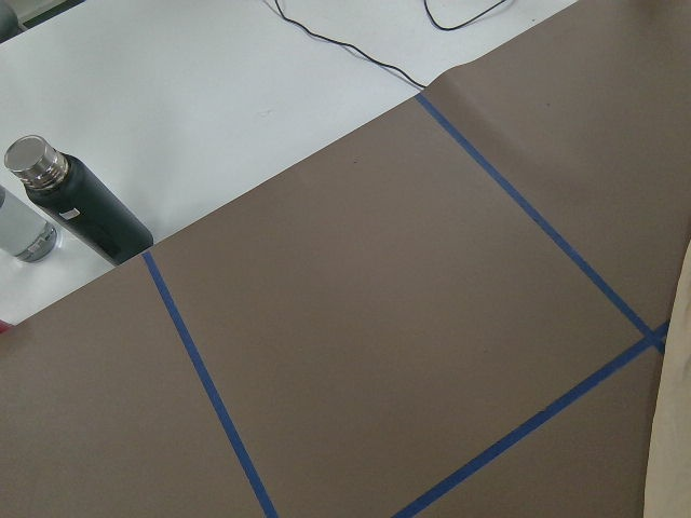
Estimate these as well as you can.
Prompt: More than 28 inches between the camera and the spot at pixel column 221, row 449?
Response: No

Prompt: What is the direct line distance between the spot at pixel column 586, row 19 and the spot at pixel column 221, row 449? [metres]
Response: 0.712 metres

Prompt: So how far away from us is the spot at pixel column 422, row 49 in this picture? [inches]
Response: 33.2 inches

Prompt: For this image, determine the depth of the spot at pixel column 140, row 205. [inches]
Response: 30.3 inches

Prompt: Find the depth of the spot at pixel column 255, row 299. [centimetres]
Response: 56.6 centimetres

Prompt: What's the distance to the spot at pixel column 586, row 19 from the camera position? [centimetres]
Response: 68.4 centimetres

